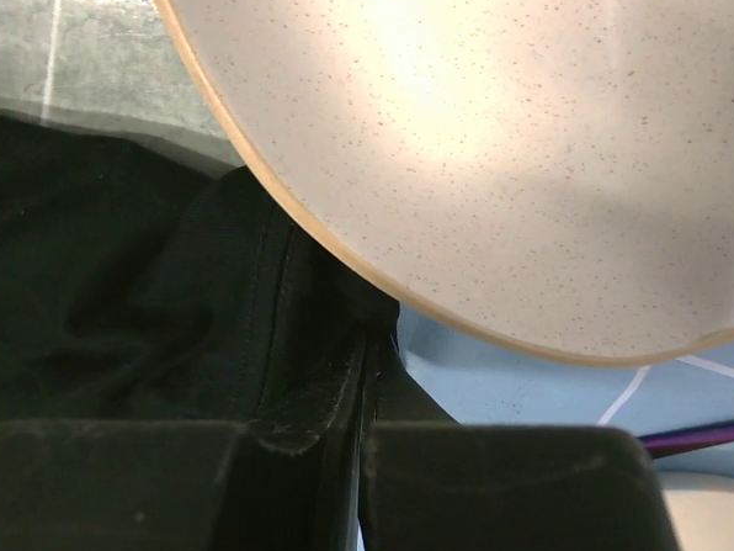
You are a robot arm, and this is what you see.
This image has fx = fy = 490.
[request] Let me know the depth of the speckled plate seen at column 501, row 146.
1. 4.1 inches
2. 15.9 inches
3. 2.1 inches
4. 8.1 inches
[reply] 1. 4.1 inches
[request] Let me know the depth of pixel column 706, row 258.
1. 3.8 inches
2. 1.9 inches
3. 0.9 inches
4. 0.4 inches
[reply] 1. 3.8 inches
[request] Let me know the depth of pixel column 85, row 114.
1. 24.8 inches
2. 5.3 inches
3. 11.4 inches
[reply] 2. 5.3 inches
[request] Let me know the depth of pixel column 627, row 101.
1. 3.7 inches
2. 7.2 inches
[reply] 1. 3.7 inches
